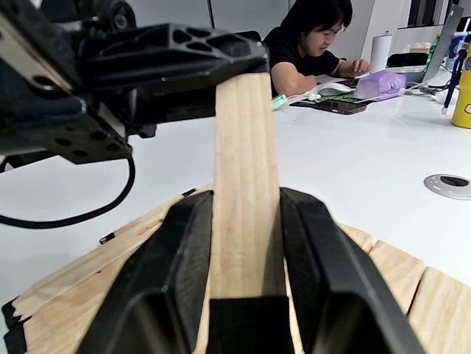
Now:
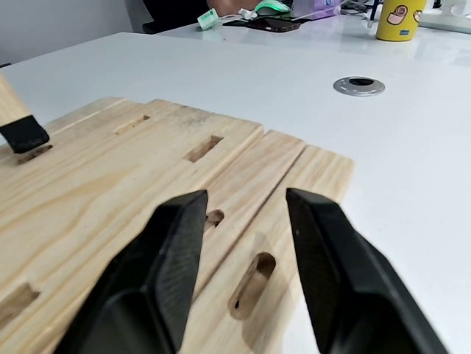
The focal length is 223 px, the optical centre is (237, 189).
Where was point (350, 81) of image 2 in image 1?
[442, 179]
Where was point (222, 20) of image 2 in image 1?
[288, 100]
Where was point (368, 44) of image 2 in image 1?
[442, 130]
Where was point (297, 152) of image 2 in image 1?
[418, 275]
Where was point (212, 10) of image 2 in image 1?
[282, 96]
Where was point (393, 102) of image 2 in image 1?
out of view
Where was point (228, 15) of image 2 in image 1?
[292, 95]
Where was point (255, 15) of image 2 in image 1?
[318, 96]
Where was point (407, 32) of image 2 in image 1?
out of view
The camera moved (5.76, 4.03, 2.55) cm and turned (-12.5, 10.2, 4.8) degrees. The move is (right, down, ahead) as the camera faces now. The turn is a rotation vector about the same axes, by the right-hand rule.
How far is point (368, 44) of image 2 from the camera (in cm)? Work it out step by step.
In image 1: (442, 130)
Lens distortion: small
Corrected for the turn = (442, 130) rotated by (12.5, -10.2, -4.8) degrees = (385, 71)
Disparity in y = 71 − 44 = 27 px
Pixels from centre = 71 − 189 = -118 px
Depth = (focal length × move down − pixels from centre × move ahead) ÷ disparity = (223 × 4.03 − (-118) × 2.55) ÷ 27 = (898.69 − (-300.9)) ÷ 27 = 1199.59 ÷ 27 = 44.4 cm
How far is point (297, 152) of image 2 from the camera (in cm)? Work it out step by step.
In image 1: (418, 275)
Lens distortion: small
Corrected for the turn = (418, 275) rotated by (12.5, -10.2, -4.8) degrees = (357, 205)
Disparity in x = 357 − 297 = 60 px
Pixels from centre = 357 − 237 = 120 px
Depth = (focal length × move right − pixels from centre × move ahead) ÷ disparity = (223 × 5.76 − 120 × 2.55) ÷ 60 = (1284.48 − 306) ÷ 60 = 978.48 ÷ 60 = 16.3 cm
